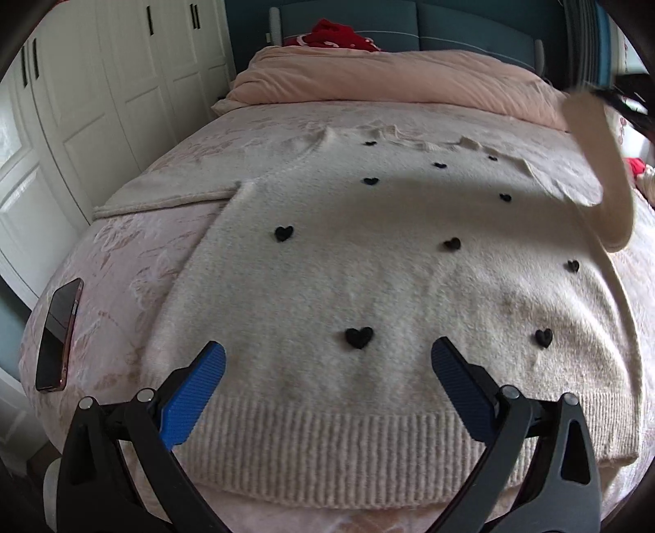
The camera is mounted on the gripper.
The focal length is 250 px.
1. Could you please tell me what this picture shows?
A cream knitted sweater is spread out on a bed, with a phone lying to its left and gripper jaws in the foreground.
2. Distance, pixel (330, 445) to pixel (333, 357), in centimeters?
6 centimetres.
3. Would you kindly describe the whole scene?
The view is of a bedroom, where a light-coloured sweater lies across a bed with a pale pink patterned cover and a teal headboard. White panelled cupboard doors with dark handles stand along the left, and a phone rests near the left edge of the bed. Black gripper jaws with blue pads reach in from the bottom of the picture.
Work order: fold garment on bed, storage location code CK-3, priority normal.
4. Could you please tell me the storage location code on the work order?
CK-3
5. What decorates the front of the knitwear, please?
It is dotted with small black hearts.
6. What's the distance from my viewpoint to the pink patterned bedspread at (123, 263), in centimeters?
26 centimetres.
